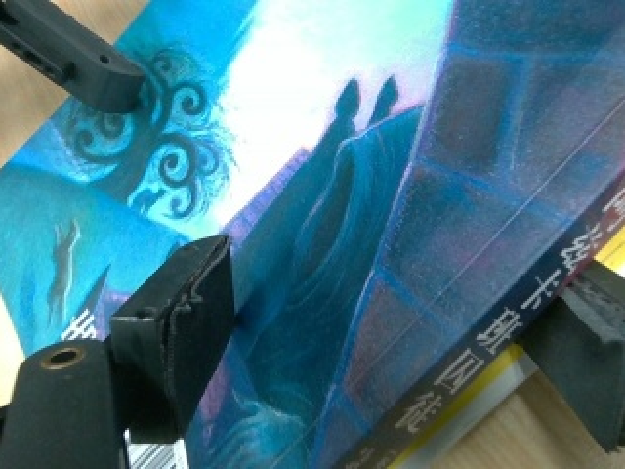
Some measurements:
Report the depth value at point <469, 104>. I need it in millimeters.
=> 89 millimeters
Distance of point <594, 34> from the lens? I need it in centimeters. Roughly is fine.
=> 8 centimeters
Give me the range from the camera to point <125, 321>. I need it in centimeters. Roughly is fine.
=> 6 centimeters
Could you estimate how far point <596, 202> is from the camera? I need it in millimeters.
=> 67 millimeters
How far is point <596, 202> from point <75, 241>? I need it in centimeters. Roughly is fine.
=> 16 centimeters
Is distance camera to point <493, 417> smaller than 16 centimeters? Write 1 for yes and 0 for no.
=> 1
